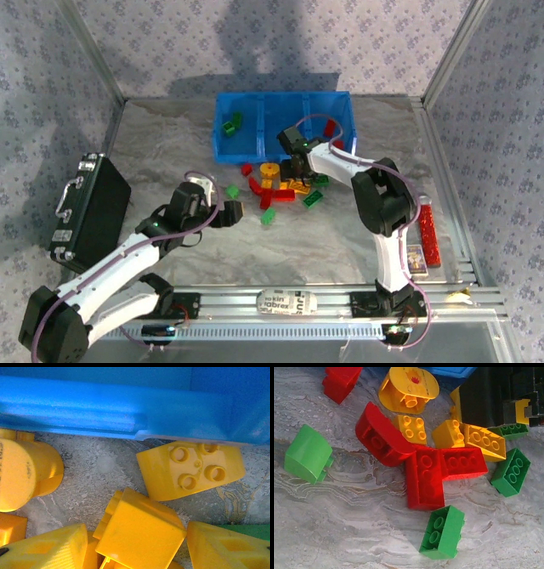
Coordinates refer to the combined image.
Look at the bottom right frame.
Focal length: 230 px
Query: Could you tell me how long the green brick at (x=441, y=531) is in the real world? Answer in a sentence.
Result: My estimate is 54 millimetres.
